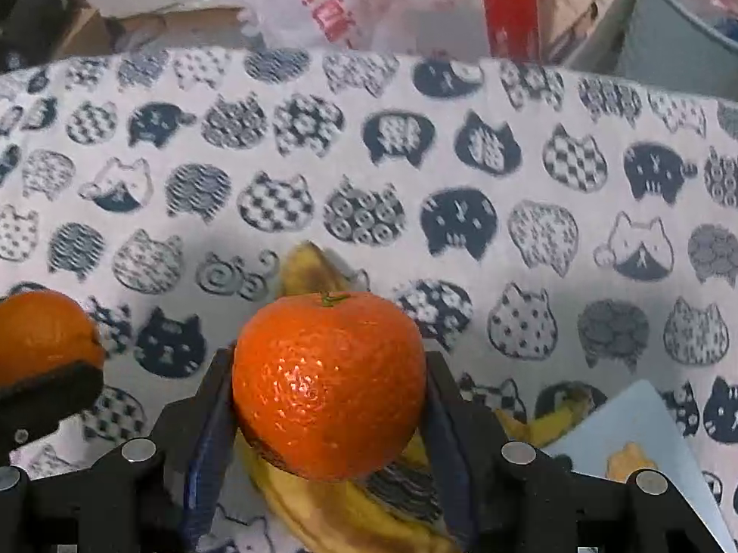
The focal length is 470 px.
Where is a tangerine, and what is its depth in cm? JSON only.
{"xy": [327, 371], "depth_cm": 9.2}
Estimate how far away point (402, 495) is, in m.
0.187
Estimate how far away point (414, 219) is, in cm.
23.4
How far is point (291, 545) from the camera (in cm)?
18.4
